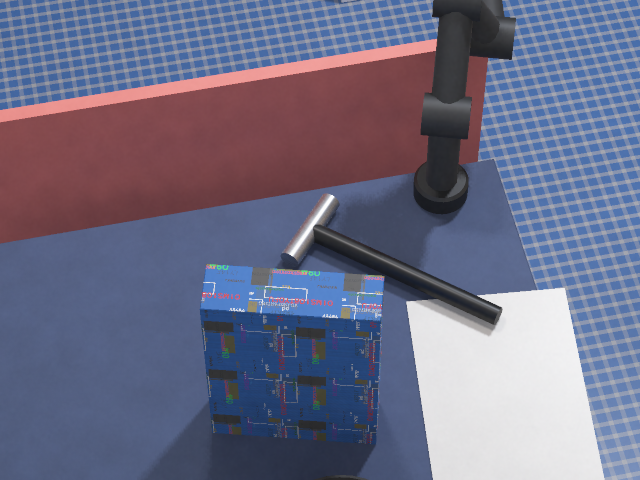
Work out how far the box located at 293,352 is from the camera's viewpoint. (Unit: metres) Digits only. 2.21
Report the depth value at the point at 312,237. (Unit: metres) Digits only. 2.53
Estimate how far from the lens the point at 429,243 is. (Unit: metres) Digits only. 2.55
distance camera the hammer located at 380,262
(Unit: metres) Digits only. 2.50
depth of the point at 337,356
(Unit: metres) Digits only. 2.21
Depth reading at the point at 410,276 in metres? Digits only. 2.49
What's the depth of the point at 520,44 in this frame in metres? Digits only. 3.94
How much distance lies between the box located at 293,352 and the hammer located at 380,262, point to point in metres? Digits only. 0.32
